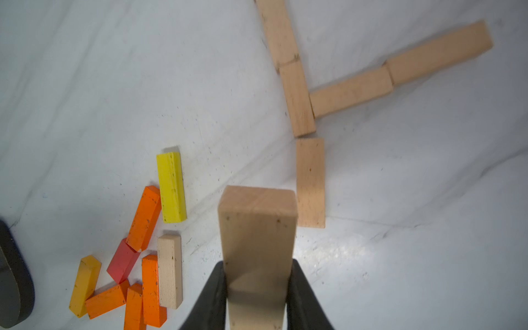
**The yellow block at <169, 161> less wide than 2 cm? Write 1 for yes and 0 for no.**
0

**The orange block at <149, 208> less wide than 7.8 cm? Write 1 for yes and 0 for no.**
1

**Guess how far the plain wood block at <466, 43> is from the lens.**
16.1 cm

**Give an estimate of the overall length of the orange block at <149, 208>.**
9.2 cm

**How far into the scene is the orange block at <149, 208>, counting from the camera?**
26.0 cm

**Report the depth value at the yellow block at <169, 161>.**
24.9 cm

